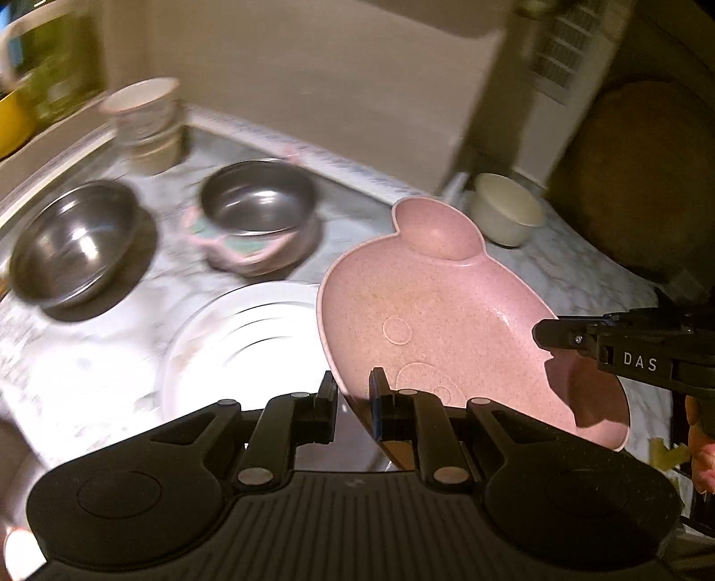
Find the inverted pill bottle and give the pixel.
Not in view

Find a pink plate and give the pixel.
(x=447, y=322)

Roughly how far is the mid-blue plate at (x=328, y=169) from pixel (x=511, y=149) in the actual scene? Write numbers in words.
No mid-blue plate in view

